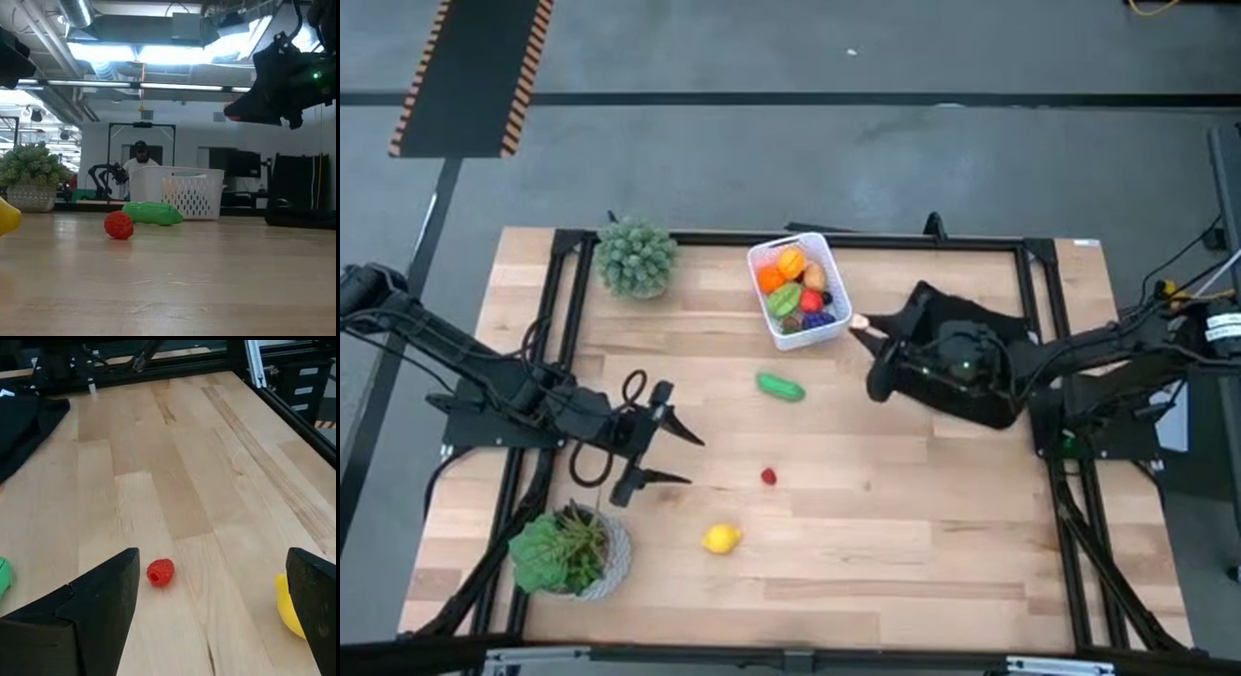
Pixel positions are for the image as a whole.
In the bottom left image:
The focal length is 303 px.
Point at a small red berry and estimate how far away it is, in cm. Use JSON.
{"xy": [159, 571], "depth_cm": 26.6}
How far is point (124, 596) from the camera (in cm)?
8.9
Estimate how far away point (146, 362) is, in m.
0.601
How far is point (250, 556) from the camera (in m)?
0.297
